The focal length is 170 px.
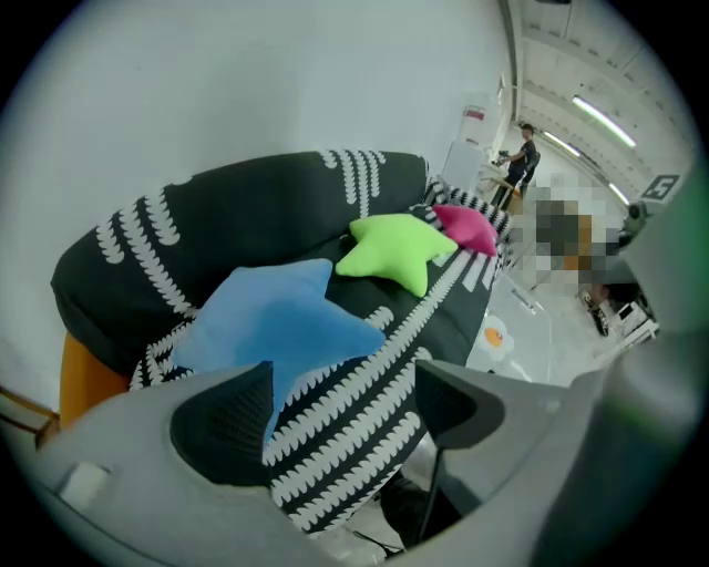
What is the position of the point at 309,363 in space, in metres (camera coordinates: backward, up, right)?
(-0.195, -0.106, -0.056)

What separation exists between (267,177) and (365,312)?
40.2cm

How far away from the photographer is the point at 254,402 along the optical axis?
61mm

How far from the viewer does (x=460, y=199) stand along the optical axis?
0.83 meters

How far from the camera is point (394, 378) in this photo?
0.30 meters

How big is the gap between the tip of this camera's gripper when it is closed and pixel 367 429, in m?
0.24

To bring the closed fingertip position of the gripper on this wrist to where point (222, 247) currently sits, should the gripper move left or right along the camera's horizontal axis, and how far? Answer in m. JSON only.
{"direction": "left", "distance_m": 0.312}

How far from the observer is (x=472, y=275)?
552mm

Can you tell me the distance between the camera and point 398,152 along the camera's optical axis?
699 mm

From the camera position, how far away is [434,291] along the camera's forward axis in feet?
1.52

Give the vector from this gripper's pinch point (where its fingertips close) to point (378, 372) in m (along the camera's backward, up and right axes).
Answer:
(-0.191, -0.128, 0.039)

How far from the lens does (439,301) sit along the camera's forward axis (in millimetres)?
444

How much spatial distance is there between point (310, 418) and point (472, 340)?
44.4cm

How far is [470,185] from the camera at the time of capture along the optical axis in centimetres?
117.9

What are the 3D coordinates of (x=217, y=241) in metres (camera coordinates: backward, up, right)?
(-0.314, 0.086, -0.307)

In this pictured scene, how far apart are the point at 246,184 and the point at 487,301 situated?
31.82 inches

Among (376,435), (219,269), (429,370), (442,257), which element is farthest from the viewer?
(442,257)

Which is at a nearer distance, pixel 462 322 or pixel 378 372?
pixel 378 372

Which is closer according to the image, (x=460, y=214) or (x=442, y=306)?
(x=442, y=306)

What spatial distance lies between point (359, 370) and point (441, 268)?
17.07 inches

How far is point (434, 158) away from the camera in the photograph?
1.03m

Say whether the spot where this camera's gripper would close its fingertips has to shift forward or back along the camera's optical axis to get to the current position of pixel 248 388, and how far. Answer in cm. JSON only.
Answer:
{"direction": "back", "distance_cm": 5.1}

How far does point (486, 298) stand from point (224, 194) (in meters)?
0.84

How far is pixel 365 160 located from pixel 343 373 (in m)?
0.66

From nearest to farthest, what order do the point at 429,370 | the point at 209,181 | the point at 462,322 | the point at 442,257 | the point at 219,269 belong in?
the point at 429,370, the point at 209,181, the point at 219,269, the point at 462,322, the point at 442,257

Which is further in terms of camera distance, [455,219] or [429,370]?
[455,219]

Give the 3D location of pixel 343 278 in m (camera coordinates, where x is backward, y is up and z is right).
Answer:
(-0.456, 0.004, -0.027)
